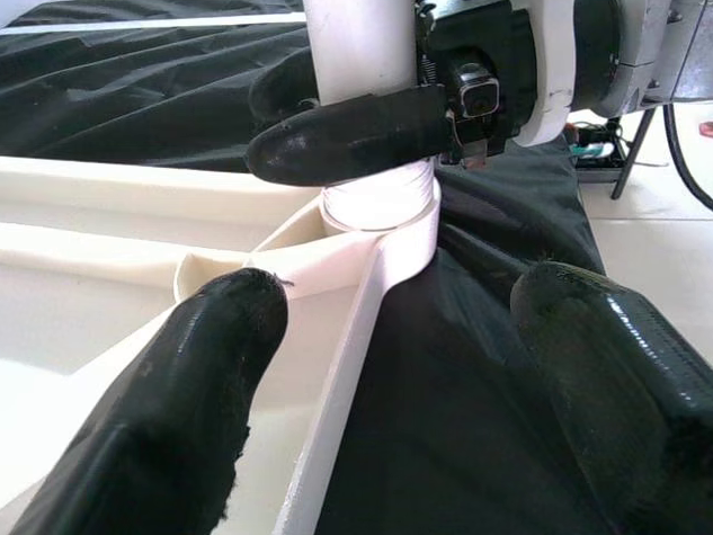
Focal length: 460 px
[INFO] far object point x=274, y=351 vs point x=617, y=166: point x=617, y=166
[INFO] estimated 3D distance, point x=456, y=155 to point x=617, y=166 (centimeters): 95
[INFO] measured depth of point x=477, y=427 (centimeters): 18
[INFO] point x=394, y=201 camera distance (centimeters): 18
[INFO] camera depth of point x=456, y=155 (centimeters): 15
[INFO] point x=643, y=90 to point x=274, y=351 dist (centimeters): 14
